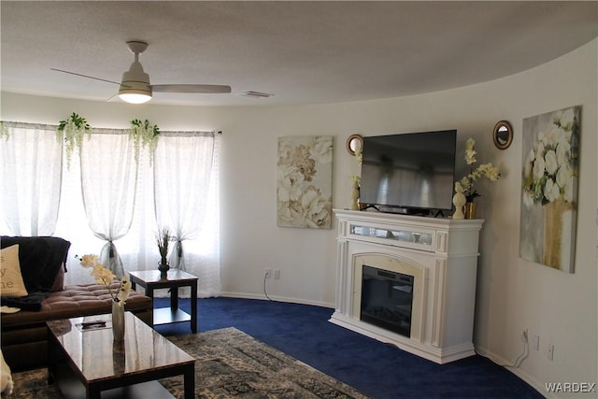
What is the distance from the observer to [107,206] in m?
5.70

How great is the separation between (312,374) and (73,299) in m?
2.12

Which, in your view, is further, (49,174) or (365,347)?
(49,174)

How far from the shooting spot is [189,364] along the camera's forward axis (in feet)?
8.75

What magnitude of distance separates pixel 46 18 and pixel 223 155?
3.39 metres

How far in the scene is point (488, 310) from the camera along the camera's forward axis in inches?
163

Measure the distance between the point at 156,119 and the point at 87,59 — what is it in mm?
2242

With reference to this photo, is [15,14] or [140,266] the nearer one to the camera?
[15,14]

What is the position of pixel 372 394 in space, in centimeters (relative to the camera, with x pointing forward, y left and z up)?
(332, -51, -137)

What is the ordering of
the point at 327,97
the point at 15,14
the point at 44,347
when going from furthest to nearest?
the point at 327,97, the point at 44,347, the point at 15,14

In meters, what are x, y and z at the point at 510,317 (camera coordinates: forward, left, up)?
(3.86, -1.73, -0.96)

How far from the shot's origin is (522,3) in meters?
2.41

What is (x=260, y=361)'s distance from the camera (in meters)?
3.87

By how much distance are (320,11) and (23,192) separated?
4297mm

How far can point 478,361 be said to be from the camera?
4004 mm

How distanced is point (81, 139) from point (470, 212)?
4.35 metres

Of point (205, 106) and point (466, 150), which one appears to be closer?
point (466, 150)

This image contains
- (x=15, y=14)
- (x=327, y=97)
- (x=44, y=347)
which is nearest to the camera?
(x=15, y=14)

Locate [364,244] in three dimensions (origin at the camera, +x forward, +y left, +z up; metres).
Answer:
(4.74, -0.66, -0.45)

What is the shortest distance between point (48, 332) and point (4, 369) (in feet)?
3.43

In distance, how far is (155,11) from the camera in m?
2.65

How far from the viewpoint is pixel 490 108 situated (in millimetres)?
4141

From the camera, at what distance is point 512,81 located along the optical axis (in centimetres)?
388
